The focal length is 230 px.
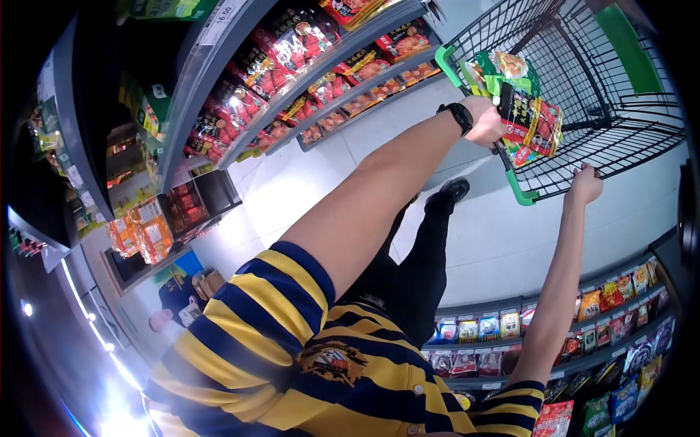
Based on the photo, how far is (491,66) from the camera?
396mm

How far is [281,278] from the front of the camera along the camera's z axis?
14.4cm

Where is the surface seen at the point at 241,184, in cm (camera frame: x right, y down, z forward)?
(-102.1, -29.4, 188.5)

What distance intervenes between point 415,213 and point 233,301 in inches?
43.34

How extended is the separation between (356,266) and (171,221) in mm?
2051

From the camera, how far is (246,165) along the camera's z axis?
1716mm

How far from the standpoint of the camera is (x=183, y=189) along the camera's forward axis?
5.130 ft

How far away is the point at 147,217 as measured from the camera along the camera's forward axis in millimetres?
1309

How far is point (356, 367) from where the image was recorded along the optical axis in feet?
0.58

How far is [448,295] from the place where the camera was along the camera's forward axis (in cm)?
124.8

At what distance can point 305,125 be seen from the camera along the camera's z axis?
3.011ft

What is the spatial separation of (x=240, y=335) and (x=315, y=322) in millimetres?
62

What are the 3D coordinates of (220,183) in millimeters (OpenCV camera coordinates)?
(-1320, -329, 1965)

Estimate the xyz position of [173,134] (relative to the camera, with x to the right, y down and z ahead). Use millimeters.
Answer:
(-437, -199, 392)

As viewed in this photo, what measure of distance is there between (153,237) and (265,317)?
6.412 feet

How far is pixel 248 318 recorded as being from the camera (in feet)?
0.41

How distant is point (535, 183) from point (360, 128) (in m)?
0.97

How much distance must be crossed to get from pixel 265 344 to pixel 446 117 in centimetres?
36.4
